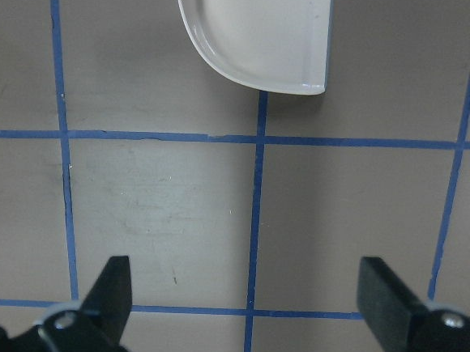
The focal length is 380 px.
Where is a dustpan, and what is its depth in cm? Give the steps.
Location: (262, 36)
Edges: (192, 41), (327, 41)
Apparent span = 327 - 192 = 135 px
Real span ≈ 14.8 cm
Depth = focal length · real span / apparent span = 380 · 14.8 / 135 = 41.7 cm
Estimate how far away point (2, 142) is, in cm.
43.1
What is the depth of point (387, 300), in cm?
11.5
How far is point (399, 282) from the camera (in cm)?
11.8
